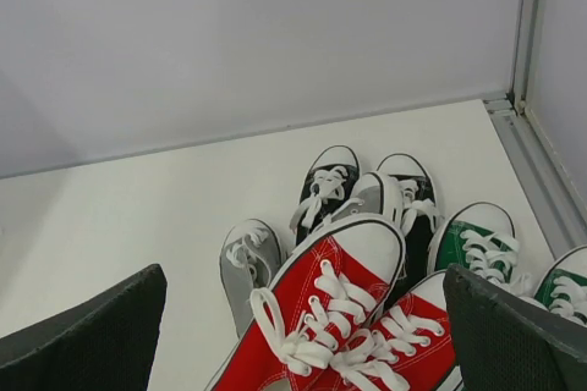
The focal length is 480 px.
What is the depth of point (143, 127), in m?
0.87
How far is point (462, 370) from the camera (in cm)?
13.0
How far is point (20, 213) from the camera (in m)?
0.83
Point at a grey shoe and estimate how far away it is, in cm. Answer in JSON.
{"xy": [251, 254], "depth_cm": 54.5}
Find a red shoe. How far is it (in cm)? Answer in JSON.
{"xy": [338, 279], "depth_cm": 40.7}
